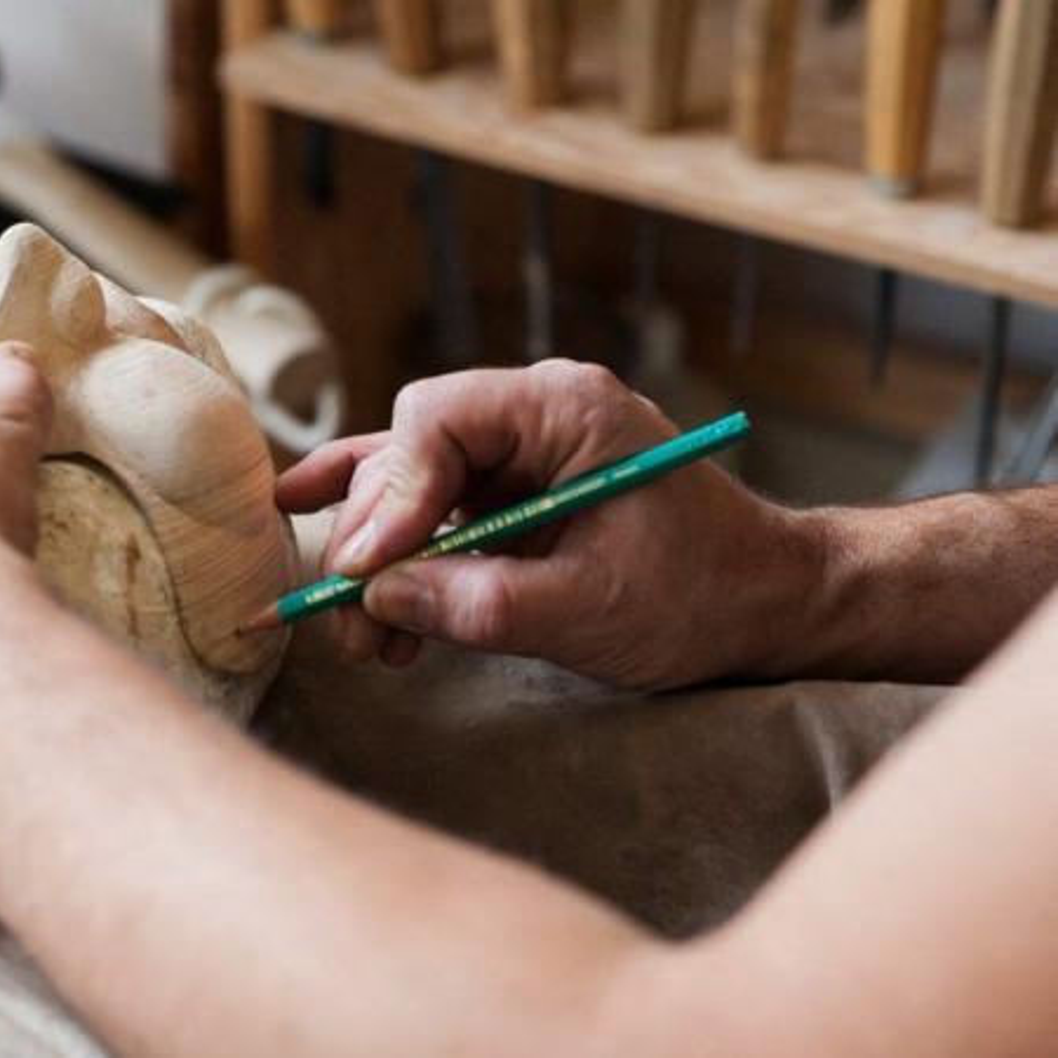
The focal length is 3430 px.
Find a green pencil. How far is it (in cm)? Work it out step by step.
Location: (523, 516)
Endpoints: (240, 628), (748, 422)
Apparent span = √((748 − 240)² + (628 − 422)²) = 548 px
Actual span ≈ 15.8 cm
Distance = focal length × actual span ÷ apparent span = 3430 × 15.8 ÷ 548 = 98.9 cm
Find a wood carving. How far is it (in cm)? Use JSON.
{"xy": [102, 551], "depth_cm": 97.6}
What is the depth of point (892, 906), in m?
0.797
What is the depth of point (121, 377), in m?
0.987
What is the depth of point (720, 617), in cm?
102.1
